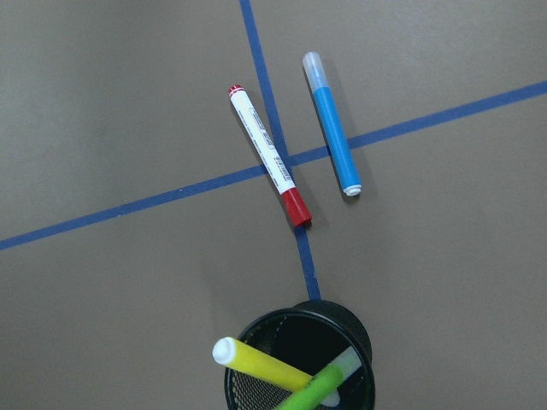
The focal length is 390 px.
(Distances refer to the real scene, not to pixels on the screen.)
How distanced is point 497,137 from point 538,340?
0.155 m

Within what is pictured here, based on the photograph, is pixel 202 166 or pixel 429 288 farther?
pixel 202 166

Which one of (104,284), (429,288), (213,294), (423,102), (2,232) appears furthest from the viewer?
(2,232)

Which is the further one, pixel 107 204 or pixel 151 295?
pixel 107 204

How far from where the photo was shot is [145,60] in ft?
1.331

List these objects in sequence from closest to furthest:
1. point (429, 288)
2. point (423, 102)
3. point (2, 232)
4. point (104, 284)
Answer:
1. point (429, 288)
2. point (423, 102)
3. point (104, 284)
4. point (2, 232)

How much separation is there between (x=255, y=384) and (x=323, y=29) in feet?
0.997

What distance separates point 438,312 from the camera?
11.99 inches

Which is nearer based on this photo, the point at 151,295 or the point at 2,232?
the point at 151,295

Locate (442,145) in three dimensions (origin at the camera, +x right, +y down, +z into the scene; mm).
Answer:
(137, -47, 321)

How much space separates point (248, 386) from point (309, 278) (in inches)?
4.10

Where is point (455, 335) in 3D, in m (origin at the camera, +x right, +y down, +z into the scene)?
(0.139, 0.100, 0.299)

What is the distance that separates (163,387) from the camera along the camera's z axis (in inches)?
13.86

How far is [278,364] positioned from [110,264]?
0.693ft

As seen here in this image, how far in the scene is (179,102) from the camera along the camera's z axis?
1.274 feet

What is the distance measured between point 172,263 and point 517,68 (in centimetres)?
33.7

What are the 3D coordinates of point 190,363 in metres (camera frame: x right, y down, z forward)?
(-0.074, 0.142, 0.349)

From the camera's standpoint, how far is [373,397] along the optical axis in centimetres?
22.3

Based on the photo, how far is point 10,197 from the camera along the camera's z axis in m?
0.425

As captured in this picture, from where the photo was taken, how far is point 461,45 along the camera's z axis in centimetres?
32.8

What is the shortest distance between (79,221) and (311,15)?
0.303 metres

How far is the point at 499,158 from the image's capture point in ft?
1.014

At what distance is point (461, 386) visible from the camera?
29.4 centimetres
